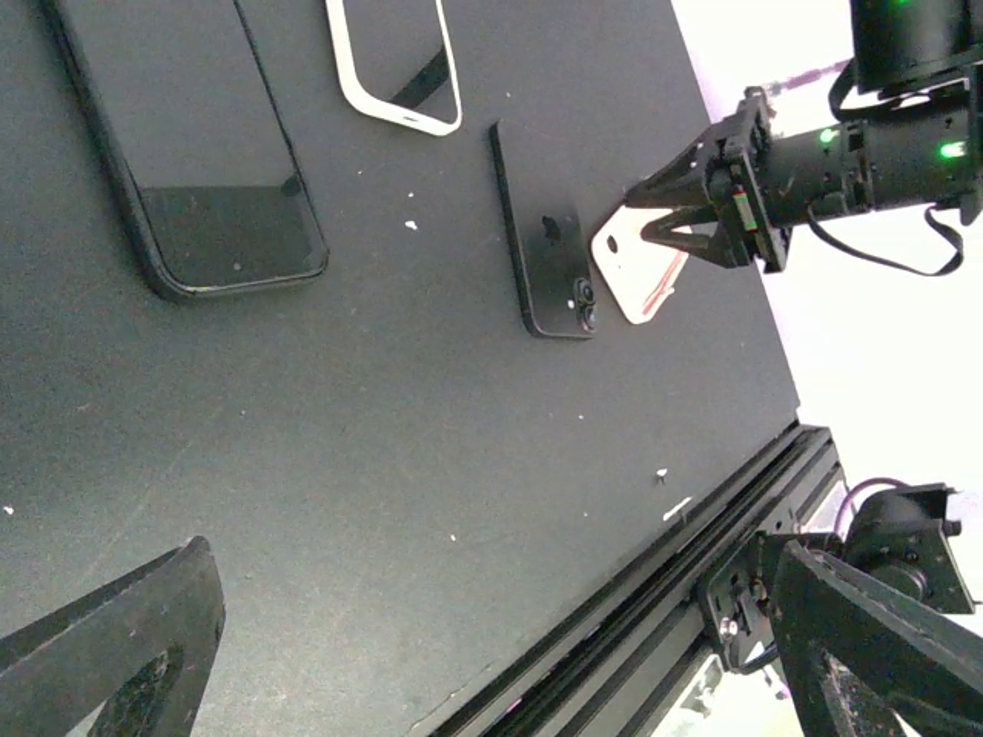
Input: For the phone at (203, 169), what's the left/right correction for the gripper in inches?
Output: 4.5 left
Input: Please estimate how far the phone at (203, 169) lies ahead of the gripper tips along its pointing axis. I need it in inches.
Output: 6.6
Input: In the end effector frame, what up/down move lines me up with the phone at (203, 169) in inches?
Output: 1.7 up
